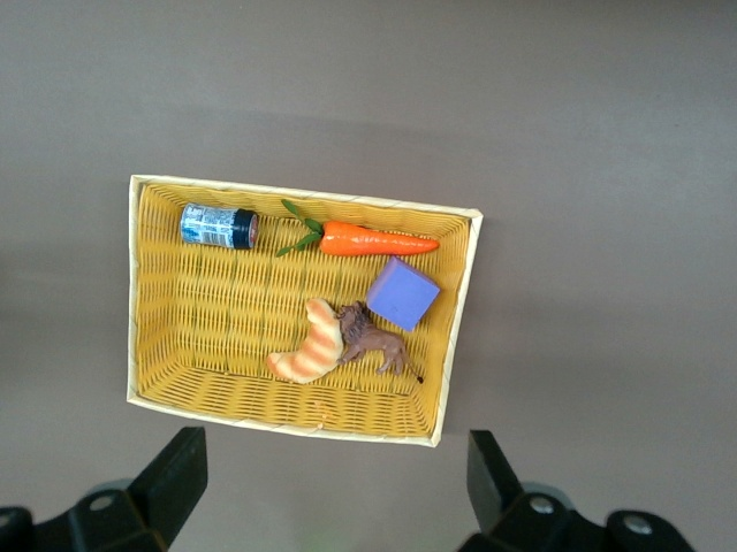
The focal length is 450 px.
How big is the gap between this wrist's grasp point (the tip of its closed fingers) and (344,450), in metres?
0.48

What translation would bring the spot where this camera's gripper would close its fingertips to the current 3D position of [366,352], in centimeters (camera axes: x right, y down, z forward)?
(0.5, 3.7, 41.3)

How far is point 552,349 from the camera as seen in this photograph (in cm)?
58.3

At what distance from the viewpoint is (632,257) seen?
1.837 feet

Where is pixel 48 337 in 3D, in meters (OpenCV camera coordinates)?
(-0.432, 0.080, 0.591)

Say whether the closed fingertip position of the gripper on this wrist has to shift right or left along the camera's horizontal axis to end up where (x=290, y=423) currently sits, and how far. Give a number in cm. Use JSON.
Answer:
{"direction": "left", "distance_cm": 8.9}

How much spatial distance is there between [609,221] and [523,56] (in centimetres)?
22.6

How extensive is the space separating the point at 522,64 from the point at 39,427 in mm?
793

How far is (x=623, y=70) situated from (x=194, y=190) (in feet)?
1.70

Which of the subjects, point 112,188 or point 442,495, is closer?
point 112,188

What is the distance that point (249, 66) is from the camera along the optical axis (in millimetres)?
526

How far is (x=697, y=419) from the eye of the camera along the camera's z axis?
597mm

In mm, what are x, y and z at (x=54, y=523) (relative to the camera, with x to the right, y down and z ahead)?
(-76, 59, 106)

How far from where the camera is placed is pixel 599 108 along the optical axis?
1.735ft

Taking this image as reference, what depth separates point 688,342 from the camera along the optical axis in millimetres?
578

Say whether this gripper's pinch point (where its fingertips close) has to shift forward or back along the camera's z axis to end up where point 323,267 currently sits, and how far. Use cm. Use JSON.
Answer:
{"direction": "forward", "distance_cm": 39.8}

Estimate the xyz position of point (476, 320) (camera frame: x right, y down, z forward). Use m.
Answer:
(0.136, 0.055, 0.577)

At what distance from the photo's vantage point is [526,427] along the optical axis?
603 millimetres

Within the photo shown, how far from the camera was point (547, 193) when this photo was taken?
1.796 feet

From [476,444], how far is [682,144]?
569 mm

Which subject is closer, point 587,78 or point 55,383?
point 587,78

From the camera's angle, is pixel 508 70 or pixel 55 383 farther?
pixel 55 383

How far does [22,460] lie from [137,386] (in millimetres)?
251

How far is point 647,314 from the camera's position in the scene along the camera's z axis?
0.57 m

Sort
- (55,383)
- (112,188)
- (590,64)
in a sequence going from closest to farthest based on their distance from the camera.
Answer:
(590,64) → (112,188) → (55,383)

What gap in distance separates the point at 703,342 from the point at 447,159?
1.356 ft

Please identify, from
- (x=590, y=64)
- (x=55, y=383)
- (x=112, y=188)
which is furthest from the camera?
(x=55, y=383)
